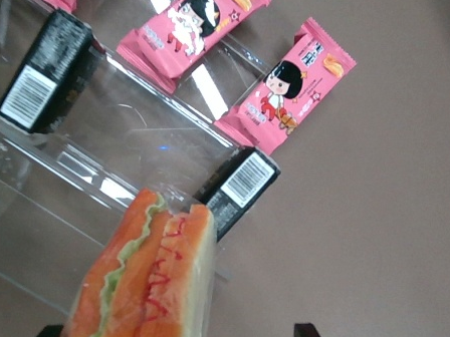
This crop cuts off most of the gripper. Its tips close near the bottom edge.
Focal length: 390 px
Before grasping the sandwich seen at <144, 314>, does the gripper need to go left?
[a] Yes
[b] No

a

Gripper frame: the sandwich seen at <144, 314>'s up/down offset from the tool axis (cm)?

Up: 0.5 centimetres

